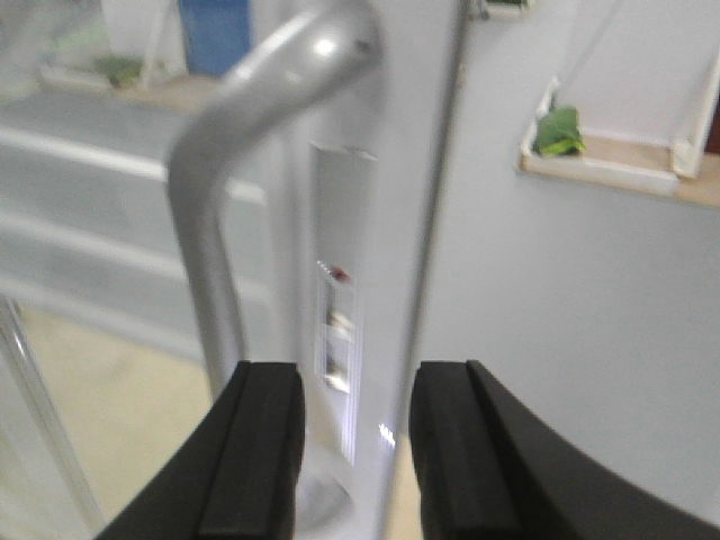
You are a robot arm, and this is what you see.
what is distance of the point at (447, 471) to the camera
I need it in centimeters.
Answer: Around 8.6 cm
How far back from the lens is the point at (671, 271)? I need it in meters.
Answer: Around 1.758 m
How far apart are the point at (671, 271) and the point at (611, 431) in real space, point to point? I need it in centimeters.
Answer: Around 74.1 cm
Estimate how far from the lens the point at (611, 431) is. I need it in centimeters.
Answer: Around 124.4 cm
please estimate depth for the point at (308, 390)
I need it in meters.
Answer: Around 0.321 m
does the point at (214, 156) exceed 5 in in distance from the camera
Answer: Yes
